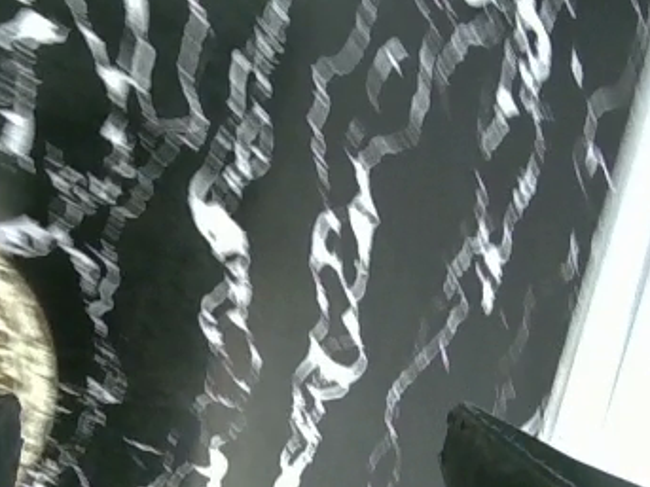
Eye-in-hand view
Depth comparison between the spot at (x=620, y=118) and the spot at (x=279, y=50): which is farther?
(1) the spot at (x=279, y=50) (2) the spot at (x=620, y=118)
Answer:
(2) the spot at (x=620, y=118)
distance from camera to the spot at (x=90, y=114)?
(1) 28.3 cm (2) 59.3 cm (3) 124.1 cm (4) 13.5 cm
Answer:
(1) 28.3 cm
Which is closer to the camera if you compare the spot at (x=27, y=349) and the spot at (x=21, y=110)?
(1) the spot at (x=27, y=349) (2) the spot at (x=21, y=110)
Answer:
(1) the spot at (x=27, y=349)
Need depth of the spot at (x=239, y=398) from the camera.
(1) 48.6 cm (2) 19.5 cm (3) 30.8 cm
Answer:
(3) 30.8 cm
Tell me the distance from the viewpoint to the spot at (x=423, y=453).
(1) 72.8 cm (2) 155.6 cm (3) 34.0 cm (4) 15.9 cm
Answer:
(3) 34.0 cm
